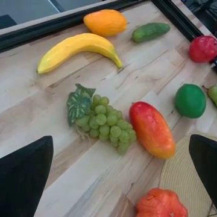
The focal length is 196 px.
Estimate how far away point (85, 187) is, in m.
0.30
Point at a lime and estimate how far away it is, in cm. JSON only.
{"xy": [190, 100], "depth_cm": 44.3}
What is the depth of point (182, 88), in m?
0.46
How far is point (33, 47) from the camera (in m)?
0.38
